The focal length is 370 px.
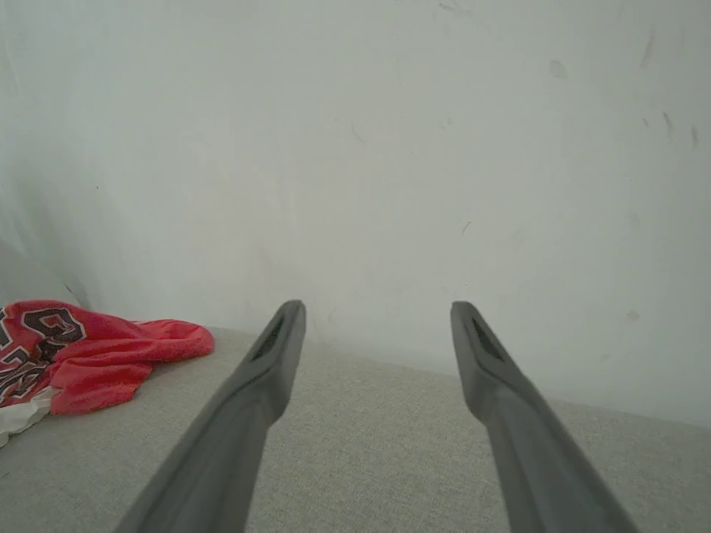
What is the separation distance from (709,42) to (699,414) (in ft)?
1.018

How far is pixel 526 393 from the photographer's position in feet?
0.231

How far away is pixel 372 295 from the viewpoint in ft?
1.539

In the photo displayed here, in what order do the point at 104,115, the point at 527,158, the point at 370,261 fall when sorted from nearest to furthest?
the point at 527,158, the point at 370,261, the point at 104,115

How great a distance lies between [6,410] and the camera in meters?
0.328

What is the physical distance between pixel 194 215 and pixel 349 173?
1.057 feet

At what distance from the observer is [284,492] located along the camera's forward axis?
0.734 ft

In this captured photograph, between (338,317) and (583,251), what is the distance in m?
0.320

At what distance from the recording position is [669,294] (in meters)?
0.288

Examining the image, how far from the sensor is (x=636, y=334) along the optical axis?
1.025 feet

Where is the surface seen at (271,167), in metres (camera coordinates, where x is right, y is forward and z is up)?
(-0.110, 0.484, 0.129)

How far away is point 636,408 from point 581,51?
0.329 meters

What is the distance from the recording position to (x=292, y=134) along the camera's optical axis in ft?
1.465

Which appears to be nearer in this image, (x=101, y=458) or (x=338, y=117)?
(x=101, y=458)

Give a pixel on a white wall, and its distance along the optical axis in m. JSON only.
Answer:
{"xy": [426, 149], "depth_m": 0.360}

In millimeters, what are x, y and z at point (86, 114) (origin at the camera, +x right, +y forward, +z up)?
(-493, 681, 279)

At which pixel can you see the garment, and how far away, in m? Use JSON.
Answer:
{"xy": [81, 356], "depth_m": 0.377}

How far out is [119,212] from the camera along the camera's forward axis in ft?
2.440

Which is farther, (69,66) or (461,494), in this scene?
(69,66)
